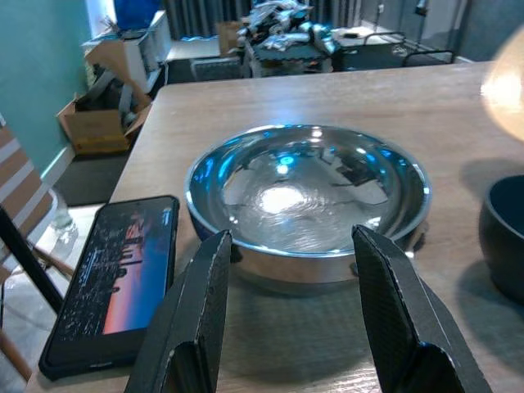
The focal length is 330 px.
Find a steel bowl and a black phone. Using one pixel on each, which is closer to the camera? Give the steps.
Steel bowl: at (307, 191), depth: about 29.7 cm
Black phone: at (114, 275), depth: about 25.6 cm
Compare the depths: 25.6 < 29.7
Closer: black phone
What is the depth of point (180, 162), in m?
0.409
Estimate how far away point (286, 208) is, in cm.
28.6
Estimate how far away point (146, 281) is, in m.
0.250
